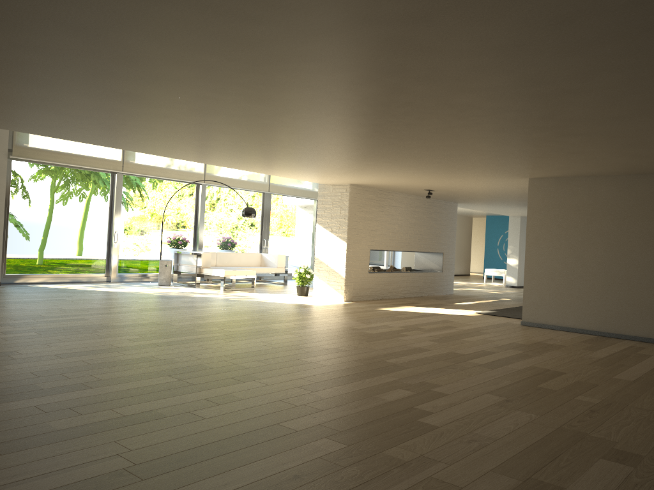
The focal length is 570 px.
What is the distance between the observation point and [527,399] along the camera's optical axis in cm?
370

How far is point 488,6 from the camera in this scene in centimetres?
231

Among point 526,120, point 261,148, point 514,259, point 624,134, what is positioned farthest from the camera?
point 514,259

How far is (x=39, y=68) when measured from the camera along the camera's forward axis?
3541 millimetres

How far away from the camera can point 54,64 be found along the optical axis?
343cm

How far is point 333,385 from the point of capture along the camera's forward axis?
3817mm

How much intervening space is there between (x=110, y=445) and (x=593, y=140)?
14.4ft

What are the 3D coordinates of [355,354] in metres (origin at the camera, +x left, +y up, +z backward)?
(-0.25, -1.02, -4.92)

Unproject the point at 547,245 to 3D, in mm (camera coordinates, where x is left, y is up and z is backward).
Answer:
(-2842, -107, -7315)

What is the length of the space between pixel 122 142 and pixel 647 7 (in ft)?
17.6

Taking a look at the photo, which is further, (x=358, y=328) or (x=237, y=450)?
(x=358, y=328)

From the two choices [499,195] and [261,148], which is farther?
[499,195]

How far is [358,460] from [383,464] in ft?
0.36

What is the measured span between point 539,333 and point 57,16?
6.07m

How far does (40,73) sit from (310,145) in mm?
2743

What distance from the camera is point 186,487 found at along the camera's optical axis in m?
2.15

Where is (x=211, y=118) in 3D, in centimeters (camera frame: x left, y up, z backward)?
(97, 100, -476)

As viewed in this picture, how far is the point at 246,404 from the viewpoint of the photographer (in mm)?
3271

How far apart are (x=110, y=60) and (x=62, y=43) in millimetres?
298

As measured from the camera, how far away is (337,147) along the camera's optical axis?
589 centimetres

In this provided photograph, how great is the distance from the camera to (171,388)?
3515 mm

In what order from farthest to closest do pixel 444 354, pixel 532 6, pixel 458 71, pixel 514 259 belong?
pixel 514 259
pixel 444 354
pixel 458 71
pixel 532 6

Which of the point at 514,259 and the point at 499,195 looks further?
the point at 514,259
